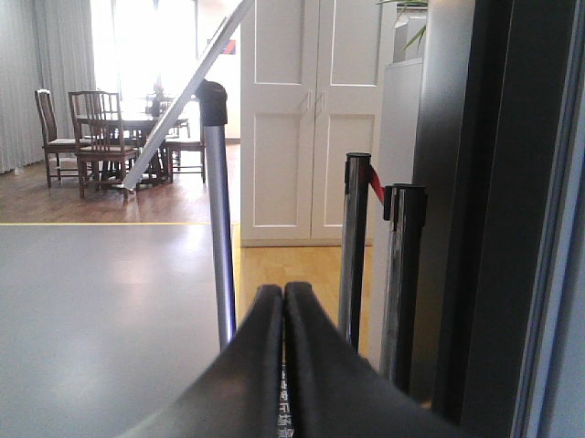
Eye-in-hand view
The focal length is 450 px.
please estimate depth for the spot at x=308, y=120
Use m. Roughly is fine. Just the number.
Answer:
3.1
Tell me the distance between the camera and the spot at x=291, y=137. Use m. Roughly is fine. Just the number.
Answer:
3.1
Which of these is closer to the viewer: the spot at x=300, y=32 or the spot at x=294, y=401?
Answer:
spot at x=294, y=401
I need to know if the spot at x=47, y=338 is closer than 4 m to the camera. True or false?
Answer:
True
